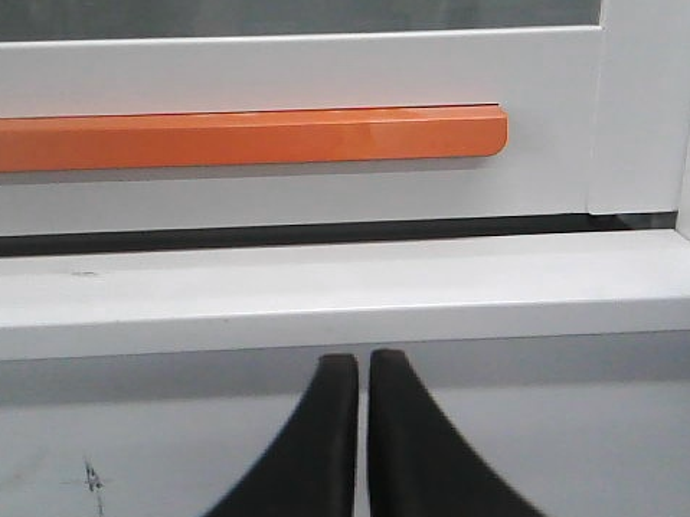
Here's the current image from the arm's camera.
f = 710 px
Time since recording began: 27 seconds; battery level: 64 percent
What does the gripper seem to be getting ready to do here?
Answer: It seems to be getting ready to open or close what looks like a sliding window.
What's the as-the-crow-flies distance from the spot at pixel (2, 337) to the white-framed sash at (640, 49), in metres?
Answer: 0.343 m
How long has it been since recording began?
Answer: It has been 27 seconds since recording began.
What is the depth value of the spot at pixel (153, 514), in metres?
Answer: 0.400 m
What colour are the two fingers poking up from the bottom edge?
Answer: The two fingers are black.
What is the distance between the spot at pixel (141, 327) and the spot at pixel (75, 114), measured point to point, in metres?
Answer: 0.121 m
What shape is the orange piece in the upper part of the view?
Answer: A long, straight bar
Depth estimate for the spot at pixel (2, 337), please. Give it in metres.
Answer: 0.348 m
